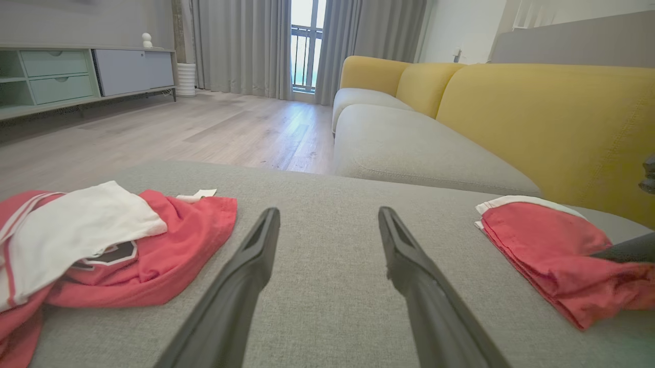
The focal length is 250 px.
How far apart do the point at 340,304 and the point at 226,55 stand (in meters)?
4.014

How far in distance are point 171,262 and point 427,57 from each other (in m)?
3.312

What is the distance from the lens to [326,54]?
11.043ft

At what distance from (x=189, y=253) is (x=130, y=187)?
227 millimetres

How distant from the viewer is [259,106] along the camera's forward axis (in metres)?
2.911

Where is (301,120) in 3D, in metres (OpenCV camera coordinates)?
(-0.264, -0.765, 2.563)

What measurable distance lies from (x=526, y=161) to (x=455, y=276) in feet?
2.544

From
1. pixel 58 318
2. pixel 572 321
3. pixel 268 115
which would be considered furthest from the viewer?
pixel 268 115

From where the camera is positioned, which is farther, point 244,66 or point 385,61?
point 244,66

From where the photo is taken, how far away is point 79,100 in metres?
1.593

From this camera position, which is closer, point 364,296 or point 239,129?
point 364,296

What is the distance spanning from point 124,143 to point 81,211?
5.309ft

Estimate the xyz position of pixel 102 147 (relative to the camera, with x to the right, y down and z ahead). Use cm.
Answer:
(-127.5, -27.2, 137.2)

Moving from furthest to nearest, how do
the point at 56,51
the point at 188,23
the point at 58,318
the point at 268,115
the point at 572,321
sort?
the point at 188,23, the point at 268,115, the point at 56,51, the point at 572,321, the point at 58,318

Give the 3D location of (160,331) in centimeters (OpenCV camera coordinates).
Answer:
(-12.2, 10.1, 17.9)

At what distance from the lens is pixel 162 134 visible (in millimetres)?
1683

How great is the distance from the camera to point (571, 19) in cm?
129.4

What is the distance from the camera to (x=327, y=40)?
129.58 inches

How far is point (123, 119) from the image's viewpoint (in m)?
1.869

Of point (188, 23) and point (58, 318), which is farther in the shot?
point (188, 23)

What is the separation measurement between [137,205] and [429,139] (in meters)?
0.844

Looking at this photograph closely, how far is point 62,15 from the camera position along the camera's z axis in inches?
65.46

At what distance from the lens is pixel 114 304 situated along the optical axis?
18.2 cm
